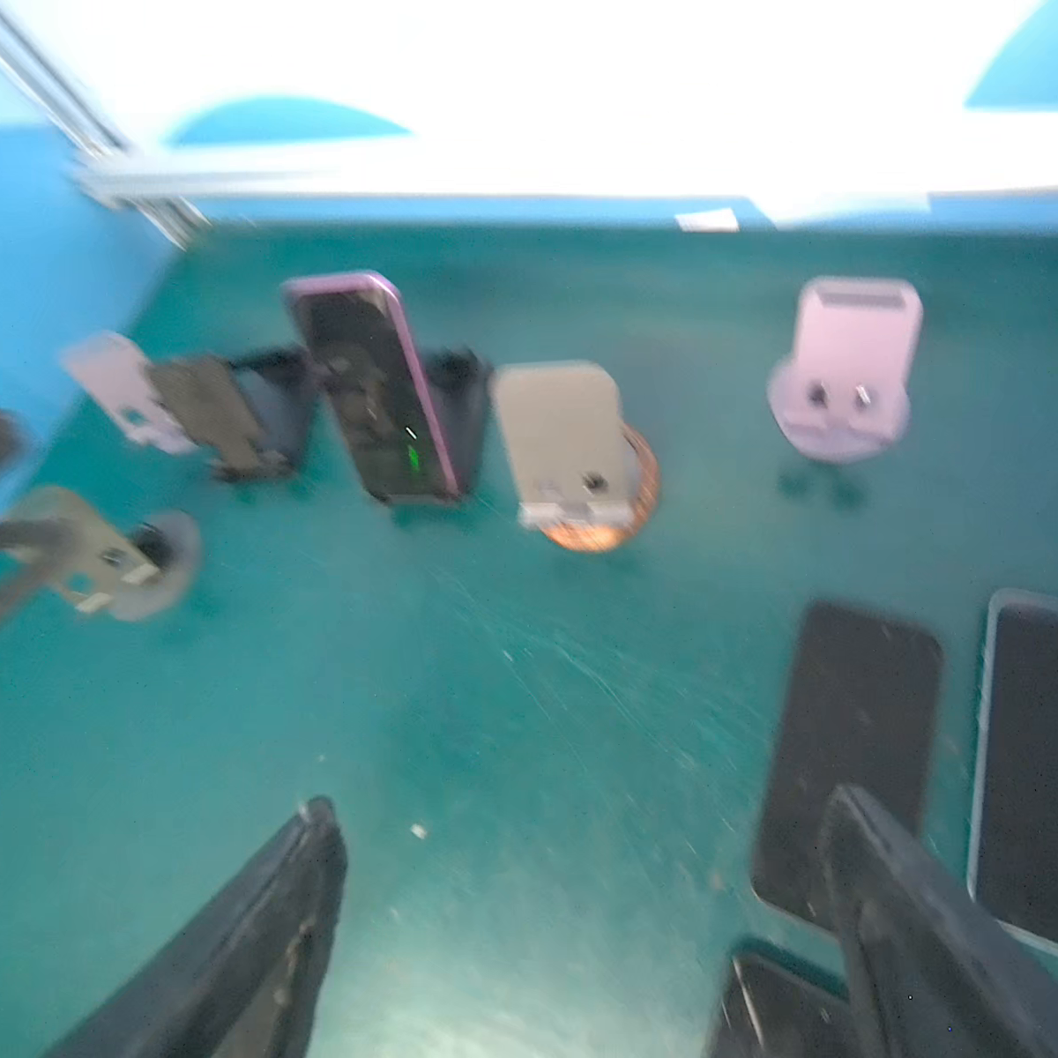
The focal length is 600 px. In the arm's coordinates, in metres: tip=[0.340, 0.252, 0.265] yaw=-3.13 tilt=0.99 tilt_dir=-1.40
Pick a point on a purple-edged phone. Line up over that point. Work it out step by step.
Purple-edged phone: at (346, 310)
Where the gripper would land: (679, 830)
Gap right in the picture ~ -0.160 m
Gap up in the picture ~ 0.249 m
Picture right, in the arm's axes = (cos(yaw), sin(yaw)) = (cos(-3.13), sin(-3.13)) = (-1.000, -0.012)
Picture up, in the arm's axes = (-sin(yaw), cos(yaw)) = (0.012, -1.000)
Move = gap right * picture right + gap up * picture up = -0.160 * (-1.000, -0.012) + 0.249 * (0.012, -1.000) = (0.163, -0.247) m
Target = tip + move = (0.340, 0.252) + (0.163, -0.247) = (0.503, 0.005) m
Length of the move = sqrt(0.163**2 + (-0.247)**2) = 0.296 m
Lined up already (within 0.02 m)? 0.296 >= 0.02, so no
